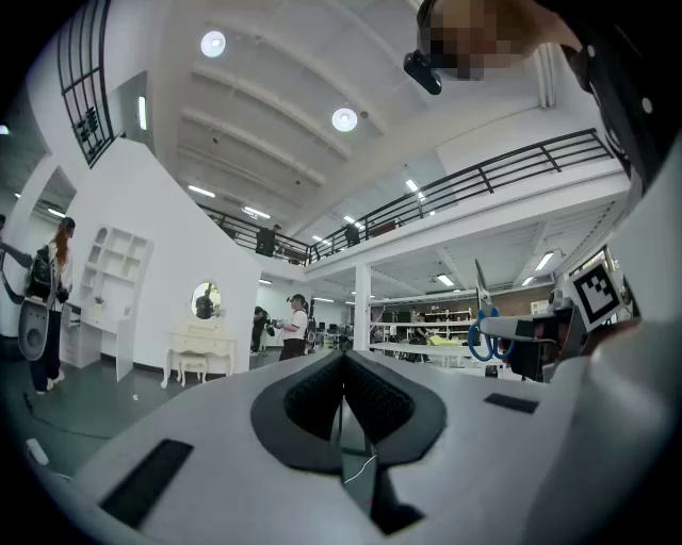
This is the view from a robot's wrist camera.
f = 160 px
Between the point at (x=291, y=186) and the point at (x=262, y=359), the one that lies farther from the camera is the point at (x=291, y=186).
The distance from the point at (x=377, y=234) to the point at (x=377, y=124) is 10.7 ft.
distance from the point at (x=457, y=308) to the point at (x=226, y=195) is roughly 36.3 ft
